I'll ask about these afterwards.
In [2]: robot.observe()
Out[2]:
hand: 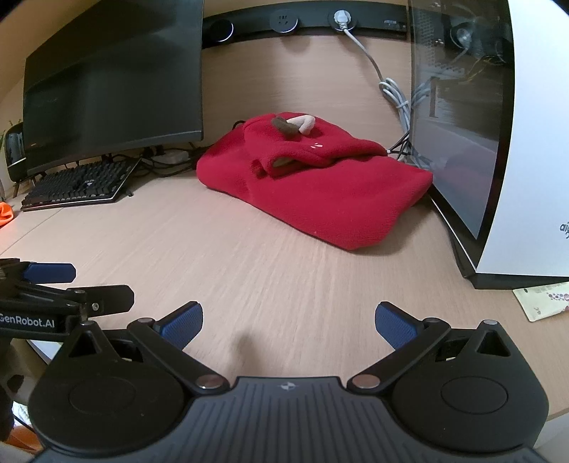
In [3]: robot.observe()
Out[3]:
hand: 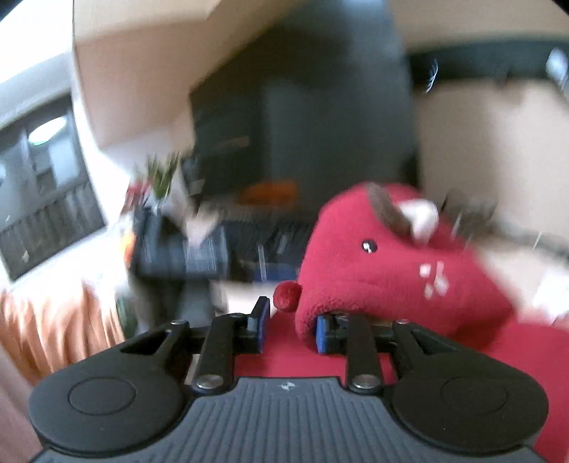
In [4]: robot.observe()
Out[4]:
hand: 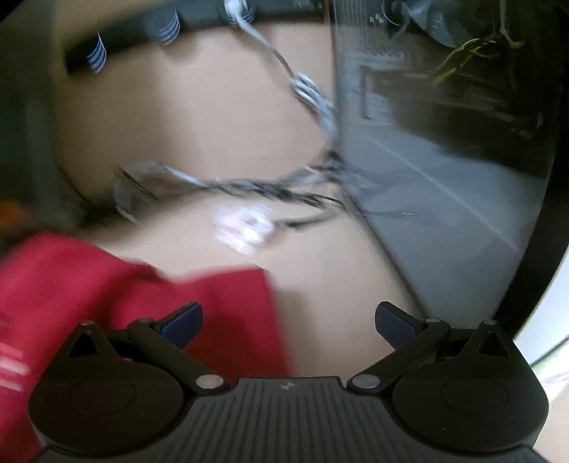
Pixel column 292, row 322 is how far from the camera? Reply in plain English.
The camera is 26.4cm from pixel column 292, row 322.
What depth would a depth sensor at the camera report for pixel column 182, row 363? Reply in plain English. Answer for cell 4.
I'd estimate 6.2cm.
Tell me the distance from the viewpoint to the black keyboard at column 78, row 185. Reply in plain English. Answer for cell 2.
The camera is 43.8cm from the black keyboard at column 78, row 185.
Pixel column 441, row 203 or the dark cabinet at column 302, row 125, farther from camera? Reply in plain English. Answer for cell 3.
Probably pixel column 441, row 203.
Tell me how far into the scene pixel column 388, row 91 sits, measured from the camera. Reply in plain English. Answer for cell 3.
About 26.7cm from the camera.
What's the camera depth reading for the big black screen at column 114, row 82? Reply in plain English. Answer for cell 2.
That's 37.1cm.
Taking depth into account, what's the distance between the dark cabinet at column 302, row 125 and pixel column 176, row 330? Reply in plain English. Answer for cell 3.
That's roughly 39.1cm.
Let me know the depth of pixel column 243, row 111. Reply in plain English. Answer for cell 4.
Its depth is about 41.2cm.
